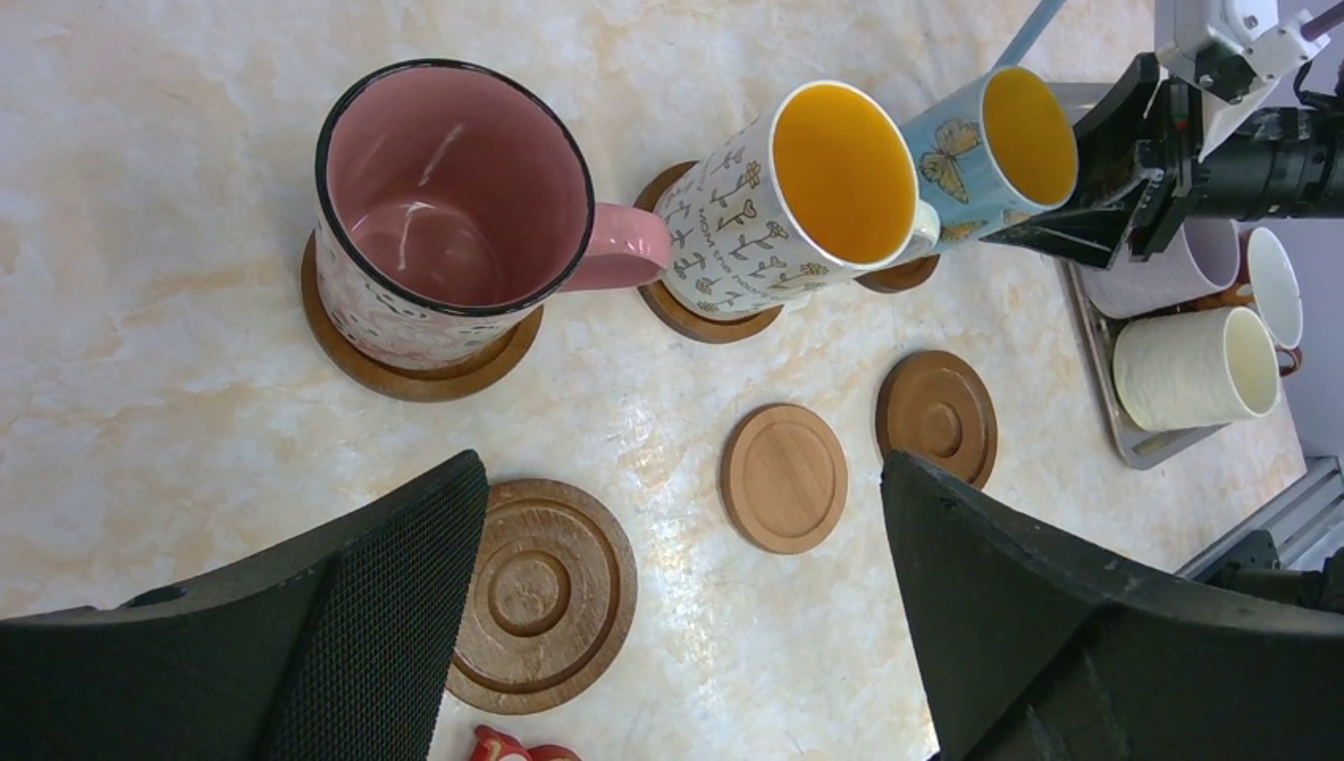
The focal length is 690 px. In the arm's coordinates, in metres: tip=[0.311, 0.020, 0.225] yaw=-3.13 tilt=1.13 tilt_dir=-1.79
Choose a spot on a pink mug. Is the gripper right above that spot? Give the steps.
Pink mug: pixel (463, 225)
Spot straight below the gripper: (492, 500)
Offset right in the picture ≈ -0.027 m
Offset up in the picture ≈ 0.128 m
Picture right, in the arm's axes = (cos(yaw), sin(yaw)) = (cos(-3.13), sin(-3.13)) = (-1.000, -0.012)
Picture up, in the arm's axes = (-sin(yaw), cos(yaw)) = (0.012, -1.000)
Move = offset right × picture right + offset up × picture up = -0.027 × (-1.000, -0.012) + 0.128 × (0.012, -1.000) = (0.029, -0.128) m
Goal = tip + move = (0.311, 0.020) + (0.029, -0.128) = (0.340, -0.108) m
Length of the move = √(0.029² + (-0.128)²) = 0.131 m
Lined up (within 0.02 m)? 0.131 ≥ 0.02, so no
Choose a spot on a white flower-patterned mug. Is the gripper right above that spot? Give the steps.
White flower-patterned mug: pixel (813, 197)
Spot straight below the gripper: (492, 500)
Offset right in the picture ≈ 0.139 m
Offset up in the picture ≈ 0.155 m
Picture right, in the arm's axes = (cos(yaw), sin(yaw)) = (cos(-3.13), sin(-3.13)) = (-1.000, -0.012)
Picture up, in the arm's axes = (-sin(yaw), cos(yaw)) = (0.012, -1.000)
Move = offset right × picture right + offset up × picture up = 0.139 × (-1.000, -0.012) + 0.155 × (0.012, -1.000) = (-0.137, -0.157) m
Goal = tip + move = (0.311, 0.020) + (-0.137, -0.157) = (0.174, -0.137) m
Length of the move = √((-0.137)² + (-0.157)²) = 0.208 m
Lined up (within 0.02 m)? 0.208 ≥ 0.02, so no
